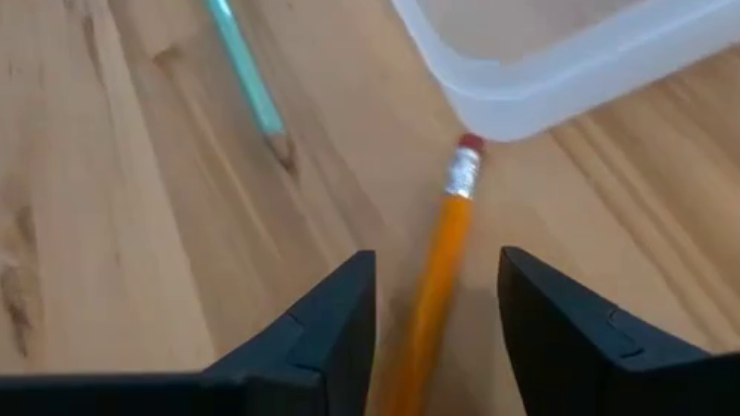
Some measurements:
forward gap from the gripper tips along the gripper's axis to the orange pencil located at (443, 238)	0.017m
